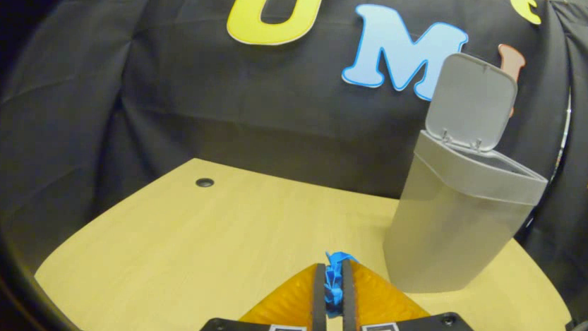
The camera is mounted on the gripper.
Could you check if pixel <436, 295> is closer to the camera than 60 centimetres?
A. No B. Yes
B
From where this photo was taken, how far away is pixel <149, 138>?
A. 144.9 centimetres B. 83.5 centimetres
B
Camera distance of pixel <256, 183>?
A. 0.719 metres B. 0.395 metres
A
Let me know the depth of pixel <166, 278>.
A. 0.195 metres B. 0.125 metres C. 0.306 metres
C
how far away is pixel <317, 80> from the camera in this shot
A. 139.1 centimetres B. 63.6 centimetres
B
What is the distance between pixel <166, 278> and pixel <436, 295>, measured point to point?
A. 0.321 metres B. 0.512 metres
B
